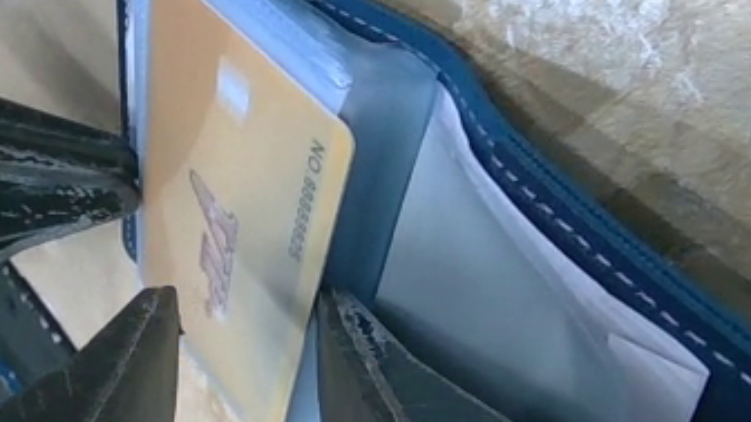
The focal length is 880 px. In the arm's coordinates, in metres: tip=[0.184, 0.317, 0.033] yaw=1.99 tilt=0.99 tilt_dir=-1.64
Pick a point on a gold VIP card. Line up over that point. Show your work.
Gold VIP card: at (249, 155)
Going straight down, the gripper lands at: (279, 291)
Offset right in the picture ~ -0.008 m
Offset up in the picture ~ 0.023 m
Picture right, in the arm's axes = (cos(yaw), sin(yaw)) = (cos(1.99), sin(1.99)) = (-0.407, 0.913)
Picture up, in the arm's axes = (-sin(yaw), cos(yaw)) = (-0.913, -0.407)
Move = offset right * picture right + offset up * picture up = -0.008 * (-0.407, 0.913) + 0.023 * (-0.913, -0.407) = (-0.018, -0.017) m
New position = tip + move = (0.184, 0.317) + (-0.018, -0.017) = (0.166, 0.300) m
Distance to move = sqrt((-0.018)**2 + (-0.017)**2) = 0.025 m
Lined up before moving (within 0.02 m)? 0.025 >= 0.02, so no
